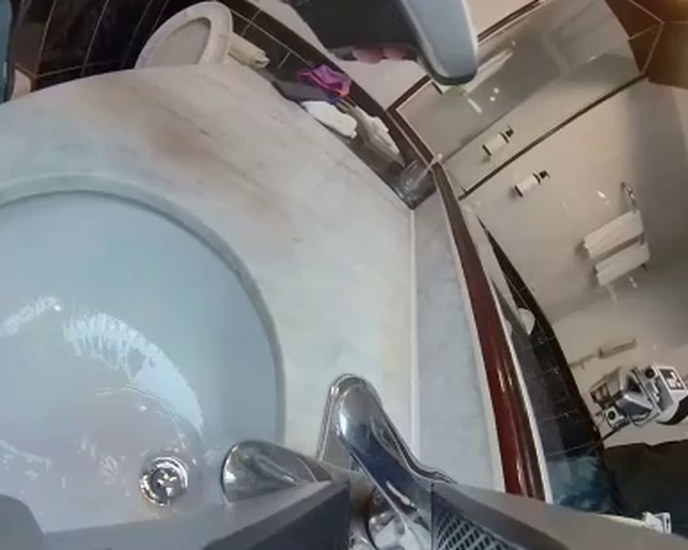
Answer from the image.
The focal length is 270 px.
* **camera range to the spot at pixel (303, 524):** 61 mm
* **camera range to the spot at pixel (496, 105):** 1032 mm
* **camera range to the spot at pixel (332, 529):** 71 mm
* **camera range to the spot at pixel (257, 182):** 366 mm
* **camera range to the spot at pixel (630, 305):** 1084 mm
